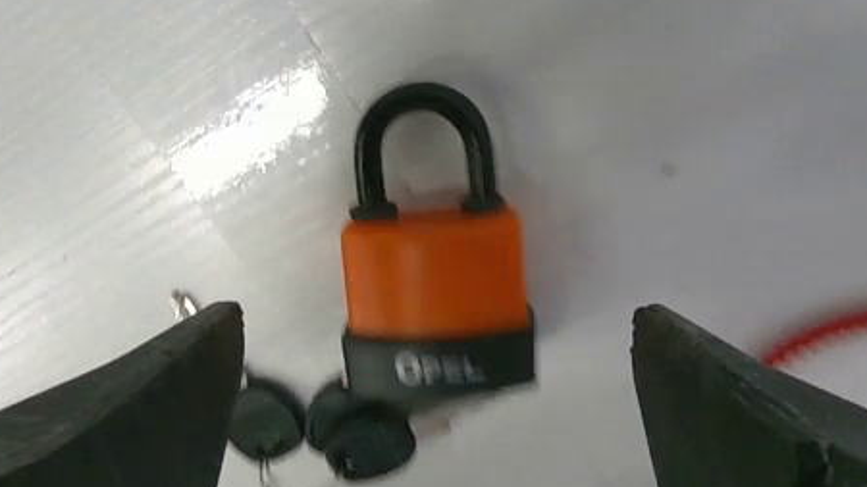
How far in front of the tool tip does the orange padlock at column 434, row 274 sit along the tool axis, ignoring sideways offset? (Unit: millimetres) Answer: ~18 mm.
